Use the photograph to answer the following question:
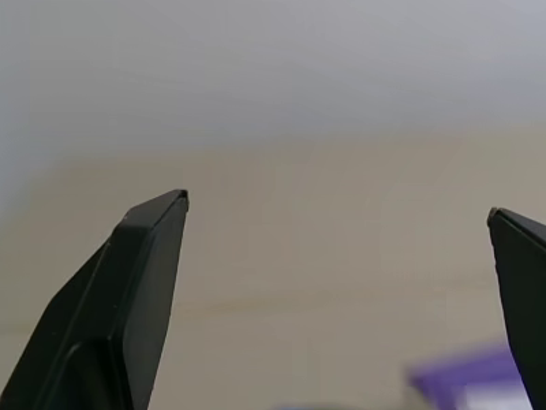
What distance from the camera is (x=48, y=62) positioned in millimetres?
851

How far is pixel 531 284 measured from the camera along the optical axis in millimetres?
103

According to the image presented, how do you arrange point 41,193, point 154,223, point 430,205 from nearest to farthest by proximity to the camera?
point 154,223, point 430,205, point 41,193

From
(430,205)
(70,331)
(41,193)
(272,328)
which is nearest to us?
(70,331)

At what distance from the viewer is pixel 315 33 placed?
83.0cm

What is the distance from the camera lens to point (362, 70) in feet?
2.788

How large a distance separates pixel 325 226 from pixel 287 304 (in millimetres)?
143

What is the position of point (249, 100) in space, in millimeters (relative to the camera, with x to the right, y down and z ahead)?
(-39, -170, 870)

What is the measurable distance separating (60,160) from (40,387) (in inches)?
35.64

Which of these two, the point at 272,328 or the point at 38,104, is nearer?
the point at 272,328

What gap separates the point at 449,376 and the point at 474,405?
2.3 cm

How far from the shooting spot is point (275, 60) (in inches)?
33.31

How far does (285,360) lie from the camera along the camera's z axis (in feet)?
1.294

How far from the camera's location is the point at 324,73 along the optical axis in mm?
852

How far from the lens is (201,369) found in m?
0.396

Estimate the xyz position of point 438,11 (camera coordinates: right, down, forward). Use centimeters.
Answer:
(25.7, -30.1, 81.6)

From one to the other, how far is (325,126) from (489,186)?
0.330m

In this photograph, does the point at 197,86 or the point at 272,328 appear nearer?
the point at 272,328

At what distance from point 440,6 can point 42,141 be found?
26.67 inches

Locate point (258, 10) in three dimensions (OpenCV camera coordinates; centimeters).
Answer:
(-2.2, -30.0, 81.9)

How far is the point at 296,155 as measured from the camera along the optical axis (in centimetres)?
81.3

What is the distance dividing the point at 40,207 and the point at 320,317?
47.8 cm

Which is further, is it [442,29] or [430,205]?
[442,29]
